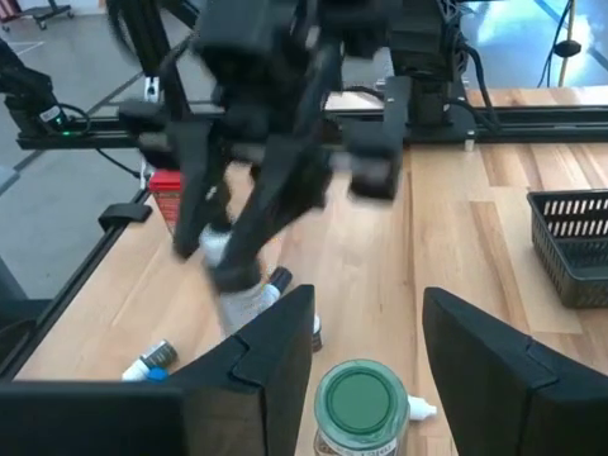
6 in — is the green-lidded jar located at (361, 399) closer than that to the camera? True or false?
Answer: false
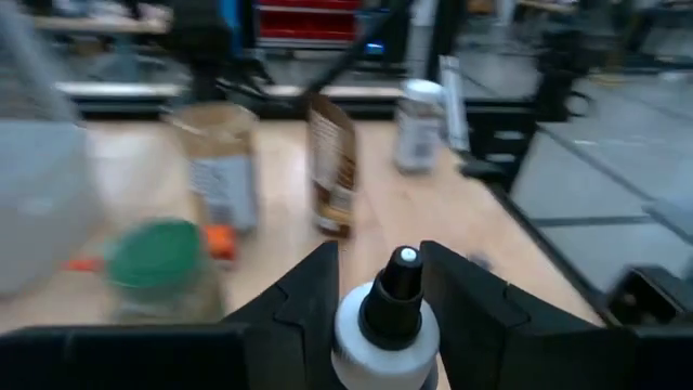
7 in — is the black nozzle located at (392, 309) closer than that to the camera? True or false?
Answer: true
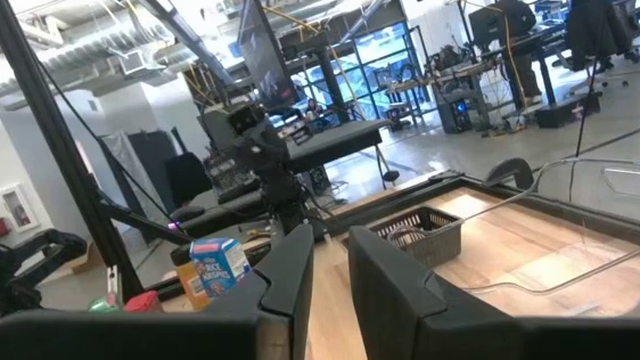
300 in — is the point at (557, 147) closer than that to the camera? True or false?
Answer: true
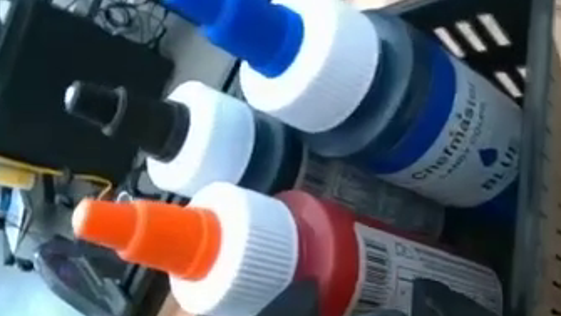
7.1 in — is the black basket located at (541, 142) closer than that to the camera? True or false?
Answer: true
